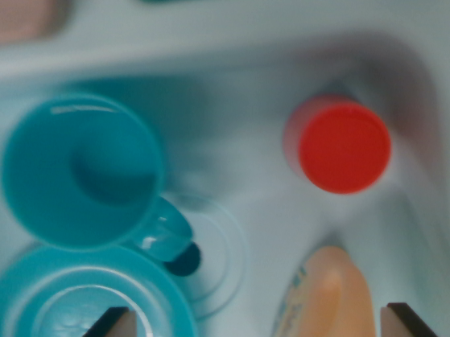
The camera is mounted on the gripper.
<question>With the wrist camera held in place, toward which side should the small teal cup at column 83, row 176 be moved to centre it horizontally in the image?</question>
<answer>Right</answer>
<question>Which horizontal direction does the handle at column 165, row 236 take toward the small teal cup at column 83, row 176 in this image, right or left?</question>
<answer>Left</answer>
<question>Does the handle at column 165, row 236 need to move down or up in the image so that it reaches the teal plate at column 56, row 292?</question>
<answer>Down</answer>
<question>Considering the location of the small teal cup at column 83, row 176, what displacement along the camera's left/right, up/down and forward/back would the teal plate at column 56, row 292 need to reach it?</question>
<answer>Right by 0.5 inches, then up by 2.0 inches, then back by 0.2 inches</answer>
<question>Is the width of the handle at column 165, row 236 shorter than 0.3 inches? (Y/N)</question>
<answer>N</answer>
